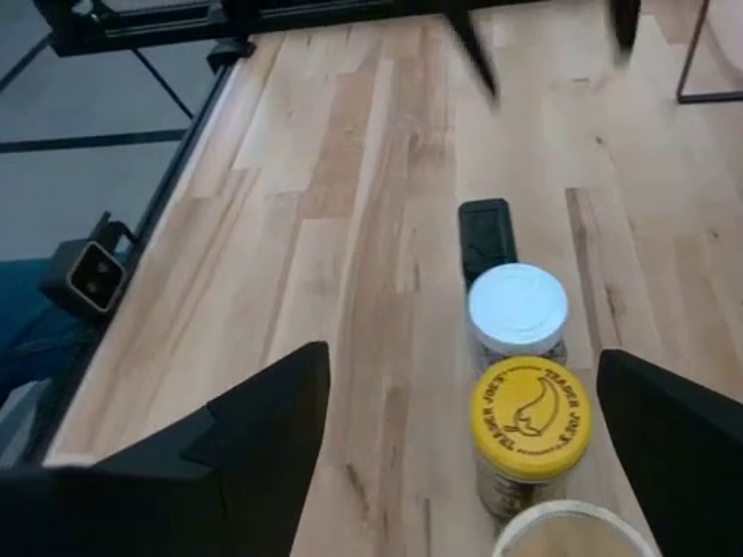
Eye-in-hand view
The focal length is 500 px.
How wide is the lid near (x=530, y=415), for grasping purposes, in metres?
0.046 m
